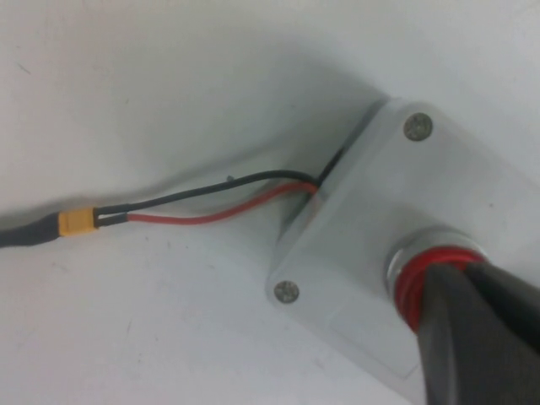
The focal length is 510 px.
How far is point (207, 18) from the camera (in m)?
0.20
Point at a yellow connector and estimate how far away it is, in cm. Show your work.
Pixel: (78, 223)
Opposite edges: (58, 225), (94, 219)
Size in pixels = √((94 − 58)² + (225 − 219)²) = 36 px
Real size ≈ 1.6 cm
Distance from the camera = focal length × real size / size in pixels = 510 × 1.6 / 36 = 22.7 cm
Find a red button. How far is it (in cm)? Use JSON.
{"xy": [413, 282], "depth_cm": 12.6}
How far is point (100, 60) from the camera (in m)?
0.21
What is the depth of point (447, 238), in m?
0.14
